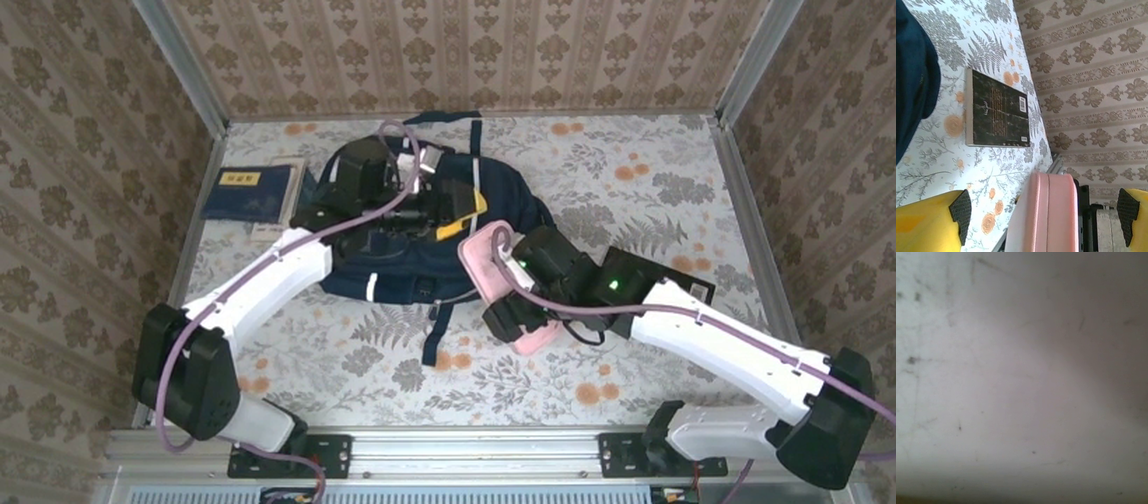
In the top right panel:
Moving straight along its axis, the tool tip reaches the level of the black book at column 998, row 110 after 35 cm.
